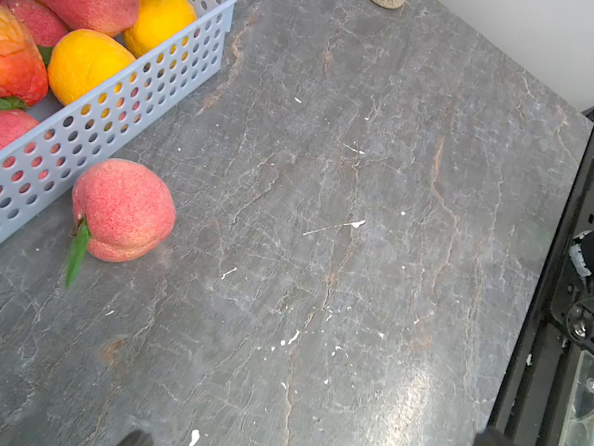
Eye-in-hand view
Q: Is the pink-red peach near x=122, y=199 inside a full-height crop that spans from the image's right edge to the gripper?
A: no
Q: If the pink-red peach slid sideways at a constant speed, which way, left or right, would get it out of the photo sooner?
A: left
